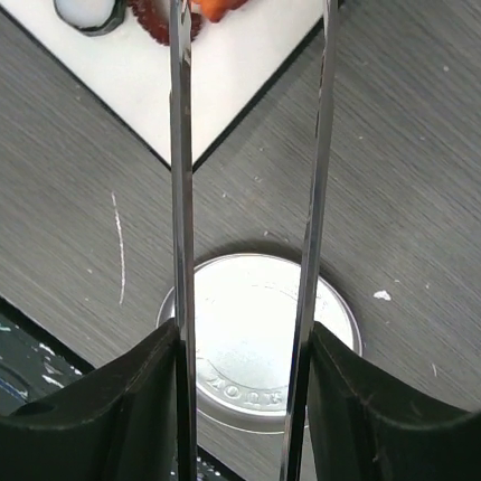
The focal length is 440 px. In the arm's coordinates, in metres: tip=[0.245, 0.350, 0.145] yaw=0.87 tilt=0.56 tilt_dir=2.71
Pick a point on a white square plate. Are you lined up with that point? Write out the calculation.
White square plate: at (237, 53)
Going straight down, the gripper lands at: (281, 232)
Error right in the picture: about -0.023 m
Error up in the picture: about 0.098 m
Picture right, in the arm's axes = (cos(yaw), sin(yaw)) = (cos(0.87), sin(0.87)) = (0.645, 0.764)
Picture up, in the arm's axes = (-sin(yaw), cos(yaw)) = (-0.764, 0.645)
Move = error right * picture right + error up * picture up = -0.023 * (0.645, 0.764) + 0.098 * (-0.764, 0.645) = (-0.090, 0.046) m
New position = tip + move = (0.245, 0.350) + (-0.090, 0.046) = (0.155, 0.396) m
Length of the move = sqrt((-0.090)^2 + 0.046^2) = 0.101 m
Lined up (within 0.02 m)? 0.101 >= 0.02, so no
